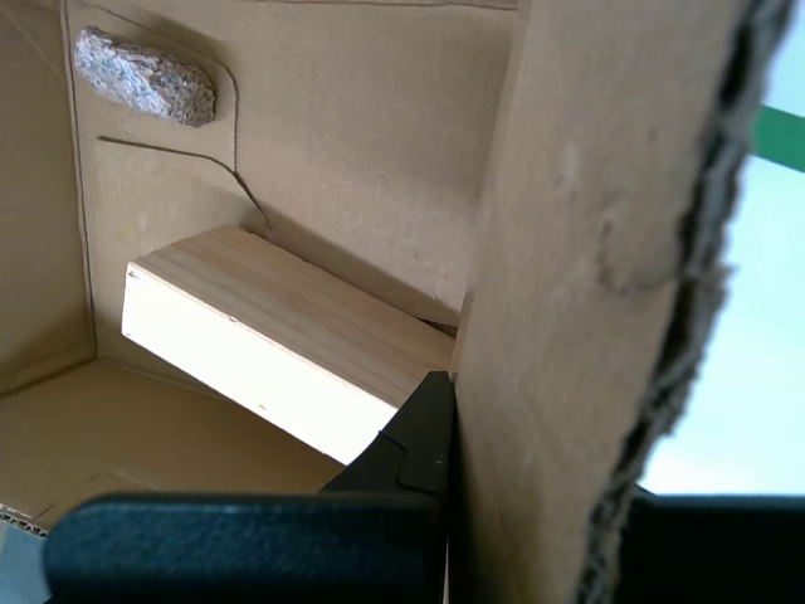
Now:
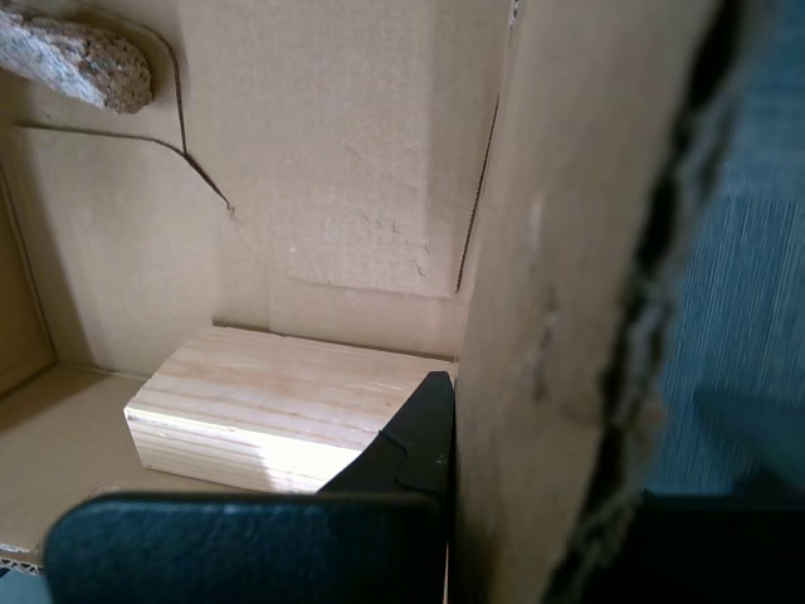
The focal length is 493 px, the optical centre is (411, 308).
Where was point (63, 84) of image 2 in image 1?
[138, 99]
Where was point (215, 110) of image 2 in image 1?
[266, 135]
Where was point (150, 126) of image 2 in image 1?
[208, 146]
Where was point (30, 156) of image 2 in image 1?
[104, 167]
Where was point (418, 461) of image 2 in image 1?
on the gripper
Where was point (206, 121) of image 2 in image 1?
[257, 144]
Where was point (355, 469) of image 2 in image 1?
on the gripper
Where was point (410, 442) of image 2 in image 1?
on the gripper
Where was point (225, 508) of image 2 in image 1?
on the gripper
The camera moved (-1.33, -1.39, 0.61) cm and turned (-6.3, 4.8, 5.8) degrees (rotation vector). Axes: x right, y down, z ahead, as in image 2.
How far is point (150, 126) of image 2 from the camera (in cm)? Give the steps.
In image 1: (208, 146)
Lens distortion: small
Corrected for the turn = (208, 146) rotated by (6.3, -4.8, -5.8) degrees = (128, 101)
Disparity in y = 101 - 126 = -25 px
Pixels from centre = 101 - 308 = -207 px
Depth = (focal length * move down - pixels from centre * move ahead) / disparity = (493 * (-1.39) - (-207) * 0.61) / (-25) = (-685.27 - (-126.27)) / (-25) = -559 / (-25) = 22.4 cm
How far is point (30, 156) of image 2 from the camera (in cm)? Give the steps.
In image 1: (104, 167)
Lens distortion: small
Corrected for the turn = (104, 167) rotated by (6.3, -4.8, -5.8) degrees = (13, 133)
Disparity in y = 133 - 156 = -23 px
Pixels from centre = 133 - 308 = -175 px
Depth = (focal length * move down - pixels from centre * move ahead) / disparity = (493 * (-1.39) - (-175) * 0.61) / (-23) = (-685.27 - (-106.75)) / (-23) = -578.52 / (-23) = 25.2 cm
